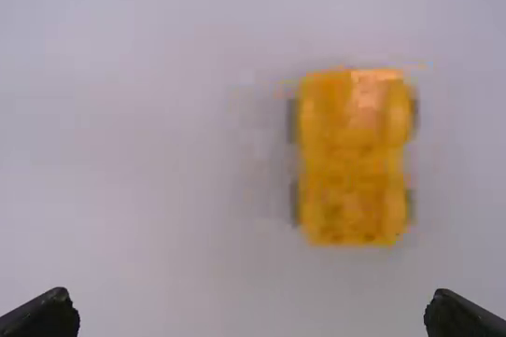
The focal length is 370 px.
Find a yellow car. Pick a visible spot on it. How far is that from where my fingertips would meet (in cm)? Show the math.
Where the fingertips would meet: at (248, 309), depth: about 9.5 cm
Yellow car: at (353, 157), depth: about 18.0 cm
Forward = object depth - fingertip depth = 18.0 - 9.5 = 8.5 cm
Right of the fingertips: about 5.2 cm
Down from the fingertips: about -4.4 cm
Straight-line distance = sqrt(forward^2 + right^2 + down^2) = sqrt(8.5^2 + 5.2^2 + (-4.4)^2) = 10.9 cm
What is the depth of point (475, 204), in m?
0.20
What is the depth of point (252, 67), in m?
0.20
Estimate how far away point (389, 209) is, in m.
0.18
